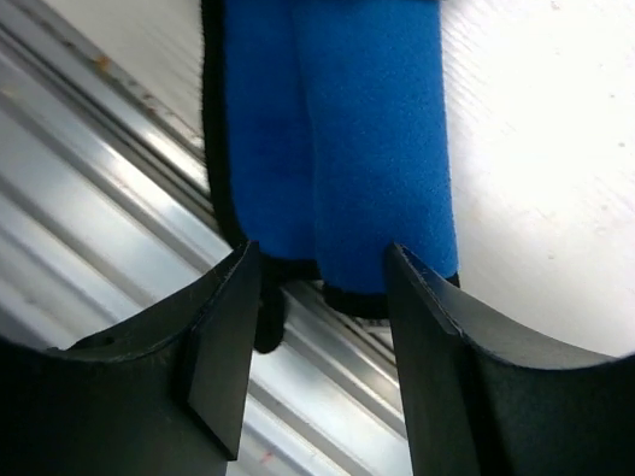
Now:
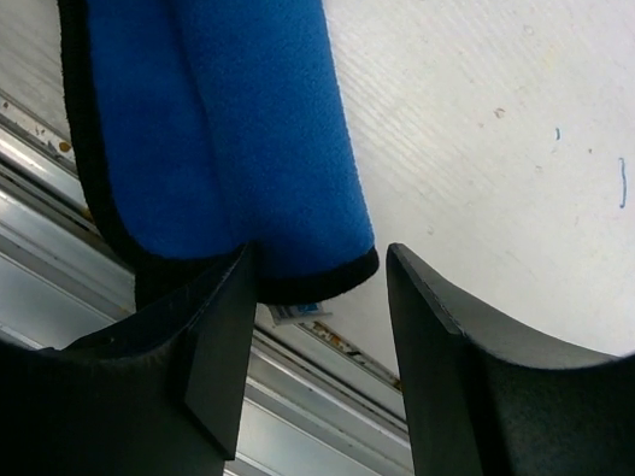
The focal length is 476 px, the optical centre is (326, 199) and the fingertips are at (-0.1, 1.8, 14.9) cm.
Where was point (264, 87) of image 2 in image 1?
[360, 116]
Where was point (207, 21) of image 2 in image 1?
[319, 49]
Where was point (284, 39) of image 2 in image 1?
[387, 70]
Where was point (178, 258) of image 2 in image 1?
[285, 258]
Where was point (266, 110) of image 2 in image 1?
[358, 137]
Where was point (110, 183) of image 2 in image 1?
[231, 186]
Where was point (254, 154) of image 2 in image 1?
[341, 177]
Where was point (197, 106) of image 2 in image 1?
[307, 124]
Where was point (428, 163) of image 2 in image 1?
[553, 183]
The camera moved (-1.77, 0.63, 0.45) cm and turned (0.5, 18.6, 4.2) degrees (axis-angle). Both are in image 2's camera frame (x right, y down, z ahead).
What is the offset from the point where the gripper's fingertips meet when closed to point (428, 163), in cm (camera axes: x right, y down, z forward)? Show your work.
Same point in image 1: (553, 183)
Lens distortion: small
Without the rotation = (553, 183) rotated by (-0.5, -18.6, -4.2) degrees = (382, 179)
Shift in x = 382 - 428 = -46 px
Pixels from centre = 382 - 326 = 56 px
Depth = (focal length * move right - pixels from centre * move ahead) / shift = (476 * (-1.77) - 56 * 0.45) / (-46) = (-842.52 - 25.2) / (-46) = -867.72 / (-46) = 18.9 cm
Right of the camera = (x - centre x) * depth / focal length = (428 - 326) * 18.9 / 476 = 4.0 cm
Down from the camera = (y - centre y) * depth / focal length = (163 - 199) * 18.9 / 476 = -1.4 cm
From the fingertips = (right, down, depth) - fingertips = (4.0, -1.4, 18.9) - (-0.1, 1.8, 14.9) = (4.1, -3.2, 4.0) cm
Would the fingertips close on that exact spot? no
